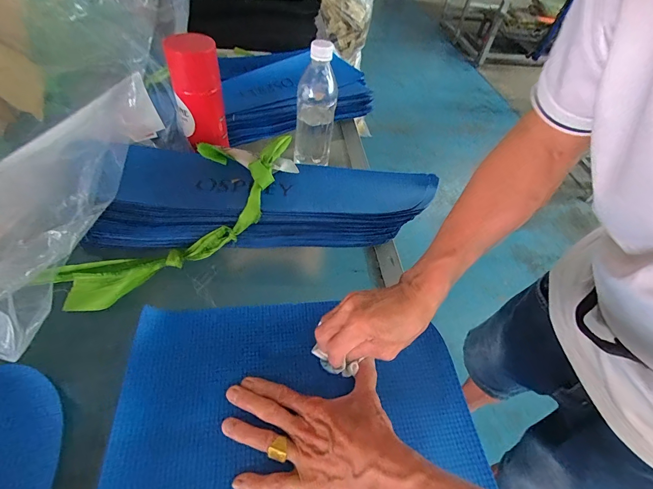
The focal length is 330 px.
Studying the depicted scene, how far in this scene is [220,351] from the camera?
376 mm

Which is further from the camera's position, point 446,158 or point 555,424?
point 446,158

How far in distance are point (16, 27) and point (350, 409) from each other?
0.805 meters

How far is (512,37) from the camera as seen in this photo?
201.4cm

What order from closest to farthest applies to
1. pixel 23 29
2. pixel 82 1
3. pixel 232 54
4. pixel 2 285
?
pixel 2 285, pixel 82 1, pixel 23 29, pixel 232 54

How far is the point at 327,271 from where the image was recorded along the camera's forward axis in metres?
0.844

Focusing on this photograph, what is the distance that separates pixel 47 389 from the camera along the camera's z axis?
0.324 meters

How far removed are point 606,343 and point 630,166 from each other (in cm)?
21.0

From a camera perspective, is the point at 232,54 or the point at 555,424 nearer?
the point at 555,424

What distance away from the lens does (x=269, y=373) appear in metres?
0.369

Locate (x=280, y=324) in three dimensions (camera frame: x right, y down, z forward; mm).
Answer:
(-56, 97, 405)

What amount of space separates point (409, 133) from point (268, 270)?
1384mm

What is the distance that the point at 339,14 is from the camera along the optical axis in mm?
1288

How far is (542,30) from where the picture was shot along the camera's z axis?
1.991 metres

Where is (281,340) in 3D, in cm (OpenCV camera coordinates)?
(-5.3, 11.4, 39.4)

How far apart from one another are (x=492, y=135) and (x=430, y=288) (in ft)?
6.757

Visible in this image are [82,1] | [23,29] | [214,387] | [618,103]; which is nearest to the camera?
[618,103]

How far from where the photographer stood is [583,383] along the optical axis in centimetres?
42.9

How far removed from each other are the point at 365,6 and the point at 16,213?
4.723 ft

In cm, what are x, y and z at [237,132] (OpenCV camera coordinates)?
(-15.9, -20.1, 59.6)

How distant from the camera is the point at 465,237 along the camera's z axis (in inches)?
13.59

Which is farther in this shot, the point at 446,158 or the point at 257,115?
the point at 446,158

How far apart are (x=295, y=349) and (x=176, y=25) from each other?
1.785 ft
